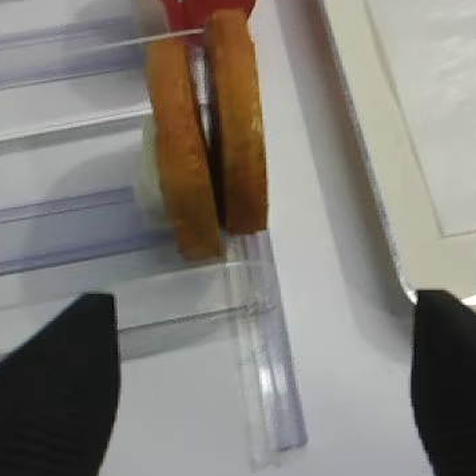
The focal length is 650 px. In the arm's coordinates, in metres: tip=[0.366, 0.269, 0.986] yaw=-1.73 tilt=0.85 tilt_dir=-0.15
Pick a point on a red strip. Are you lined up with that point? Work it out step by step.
Red strip: at (171, 6)
Where the gripper would land, going straight down: (263, 446)
Gap right in the picture ≈ -0.043 m
Gap up in the picture ≈ 0.201 m
Picture right, in the arm's axes = (cos(yaw), sin(yaw)) = (cos(-1.73), sin(-1.73)) = (-0.159, -0.987)
Picture up, in the arm's axes = (-sin(yaw), cos(yaw)) = (0.987, -0.159)
Move = gap right × picture right + gap up × picture up = -0.043 × (-0.159, -0.987) + 0.201 × (0.987, -0.159) = (0.205, 0.010) m
New position = tip + move = (0.366, 0.269) + (0.205, 0.010) = (0.571, 0.279) m
Length of the move = √(0.205² + 0.010²) = 0.205 m
Lined up (within 0.02 m)? 0.205 ≥ 0.02, so no
